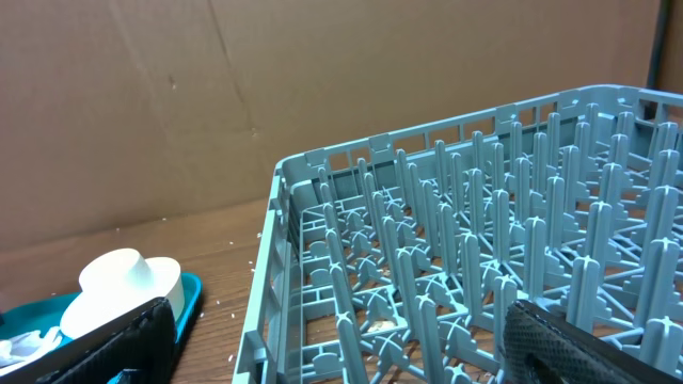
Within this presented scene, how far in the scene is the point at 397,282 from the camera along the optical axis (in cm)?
33.9

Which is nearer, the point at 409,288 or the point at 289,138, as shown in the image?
the point at 409,288

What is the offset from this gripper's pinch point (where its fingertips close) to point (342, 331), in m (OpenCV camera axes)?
(0.002, 0.051, 0.117)

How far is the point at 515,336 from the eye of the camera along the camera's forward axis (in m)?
0.09

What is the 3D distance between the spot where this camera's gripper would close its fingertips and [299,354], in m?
0.21

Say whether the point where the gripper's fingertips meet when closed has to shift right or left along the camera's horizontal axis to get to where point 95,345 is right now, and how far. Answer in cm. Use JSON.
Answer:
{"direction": "left", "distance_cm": 4.7}

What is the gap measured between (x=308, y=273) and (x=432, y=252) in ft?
0.47

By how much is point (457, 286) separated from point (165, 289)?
29.5cm

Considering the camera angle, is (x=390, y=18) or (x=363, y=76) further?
(x=363, y=76)

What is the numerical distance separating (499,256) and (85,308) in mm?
415

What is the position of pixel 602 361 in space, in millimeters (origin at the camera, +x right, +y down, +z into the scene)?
(48, 31, 62)

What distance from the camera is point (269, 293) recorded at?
256 millimetres

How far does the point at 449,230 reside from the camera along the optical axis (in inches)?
12.45

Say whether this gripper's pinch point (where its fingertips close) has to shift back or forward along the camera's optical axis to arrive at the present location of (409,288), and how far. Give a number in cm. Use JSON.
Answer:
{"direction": "forward", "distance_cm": 18.4}

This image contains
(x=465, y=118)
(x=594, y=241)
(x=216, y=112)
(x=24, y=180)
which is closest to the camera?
(x=594, y=241)

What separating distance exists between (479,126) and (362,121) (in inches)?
7.37

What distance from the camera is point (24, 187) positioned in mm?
637

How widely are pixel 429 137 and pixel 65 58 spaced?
1.889ft

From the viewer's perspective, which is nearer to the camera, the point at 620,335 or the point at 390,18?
the point at 620,335

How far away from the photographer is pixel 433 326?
0.22 m

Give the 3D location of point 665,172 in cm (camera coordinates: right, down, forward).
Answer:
(35.8, -2.0, 37.5)

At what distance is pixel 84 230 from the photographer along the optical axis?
679 millimetres

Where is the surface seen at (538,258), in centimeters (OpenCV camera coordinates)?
(16.4, 5.6, 28.3)

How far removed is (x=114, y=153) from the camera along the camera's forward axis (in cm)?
60.8

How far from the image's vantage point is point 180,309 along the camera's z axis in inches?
14.65

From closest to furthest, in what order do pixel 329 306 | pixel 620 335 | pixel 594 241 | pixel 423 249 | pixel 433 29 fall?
1. pixel 620 335
2. pixel 594 241
3. pixel 329 306
4. pixel 423 249
5. pixel 433 29

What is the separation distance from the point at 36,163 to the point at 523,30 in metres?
0.86
